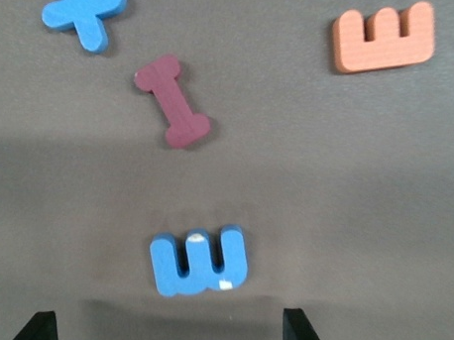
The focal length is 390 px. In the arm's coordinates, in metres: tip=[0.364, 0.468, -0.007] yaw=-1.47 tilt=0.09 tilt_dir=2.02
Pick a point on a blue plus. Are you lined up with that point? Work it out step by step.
Blue plus: pixel (83, 6)
Spot straight below the gripper: (170, 317)
Gap right in the picture ≈ -0.027 m
Gap up in the picture ≈ 0.124 m
Picture right, in the arm's axes = (cos(yaw), sin(yaw)) = (cos(-1.47), sin(-1.47)) = (0.101, -0.995)
Picture up, in the arm's axes = (-sin(yaw), cos(yaw)) = (0.995, 0.101)
Move = gap right × picture right + gap up × picture up = -0.027 × (0.101, -0.995) + 0.124 × (0.995, 0.101) = (0.121, 0.039) m
New position = tip + move = (0.364, 0.468) + (0.121, 0.039) = (0.485, 0.507) m
Distance to move = √(0.121² + 0.039²) = 0.127 m
Lined up (within 0.02 m)? 0.127 ≥ 0.02, so no
